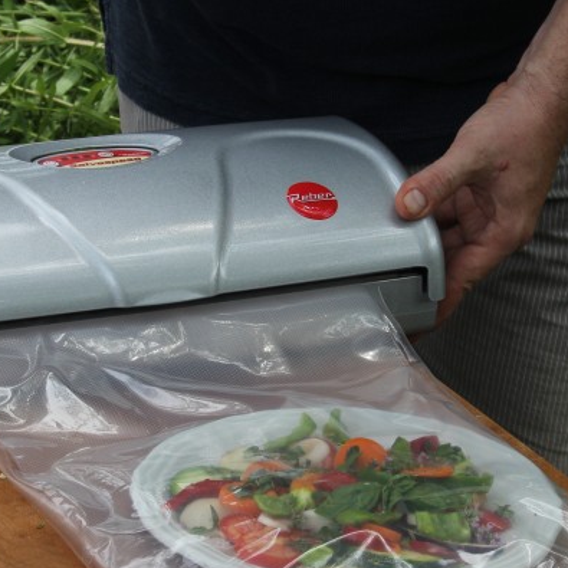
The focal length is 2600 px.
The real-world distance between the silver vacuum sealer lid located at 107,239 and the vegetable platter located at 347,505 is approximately 27 cm.
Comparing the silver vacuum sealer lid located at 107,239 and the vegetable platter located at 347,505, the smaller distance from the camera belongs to the vegetable platter.
